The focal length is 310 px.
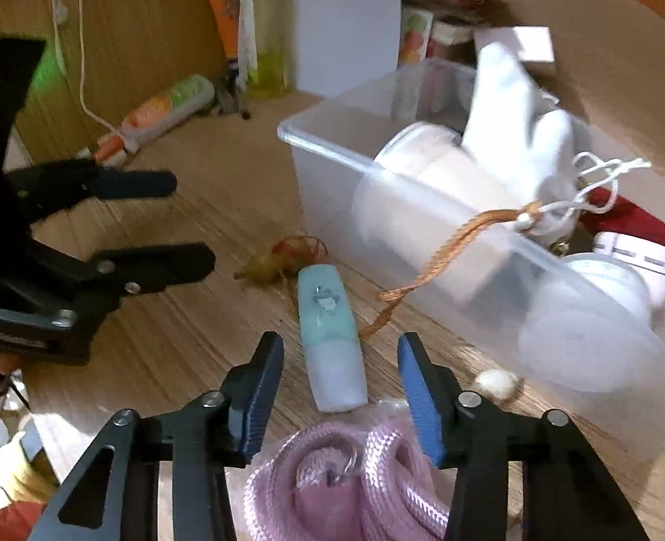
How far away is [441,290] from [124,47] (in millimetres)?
356

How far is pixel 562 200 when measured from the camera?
0.107 m

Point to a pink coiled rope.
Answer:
(368, 487)

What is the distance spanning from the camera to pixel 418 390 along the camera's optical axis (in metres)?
0.090

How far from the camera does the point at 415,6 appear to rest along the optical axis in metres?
0.172

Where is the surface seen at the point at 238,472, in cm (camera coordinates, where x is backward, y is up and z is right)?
(-10.5, -8.5, -4.0)

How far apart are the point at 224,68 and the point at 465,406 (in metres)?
0.405

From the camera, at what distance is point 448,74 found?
18.3cm

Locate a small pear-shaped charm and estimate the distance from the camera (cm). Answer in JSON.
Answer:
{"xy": [263, 265], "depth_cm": 15.4}

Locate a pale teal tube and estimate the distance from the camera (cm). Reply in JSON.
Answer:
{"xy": [331, 332], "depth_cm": 12.6}

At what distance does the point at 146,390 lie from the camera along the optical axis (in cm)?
12.5

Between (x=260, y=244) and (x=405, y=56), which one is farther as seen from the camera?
(x=405, y=56)

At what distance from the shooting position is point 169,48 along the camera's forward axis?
0.235 metres

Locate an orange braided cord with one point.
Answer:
(437, 253)

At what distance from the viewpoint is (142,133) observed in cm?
24.0

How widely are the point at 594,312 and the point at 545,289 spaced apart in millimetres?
20

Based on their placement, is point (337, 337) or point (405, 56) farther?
point (405, 56)

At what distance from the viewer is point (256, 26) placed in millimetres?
224

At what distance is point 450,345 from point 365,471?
0.240ft

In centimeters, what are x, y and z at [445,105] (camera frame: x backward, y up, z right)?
(-20.5, 12.9, 8.9)

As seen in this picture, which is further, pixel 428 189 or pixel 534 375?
pixel 534 375
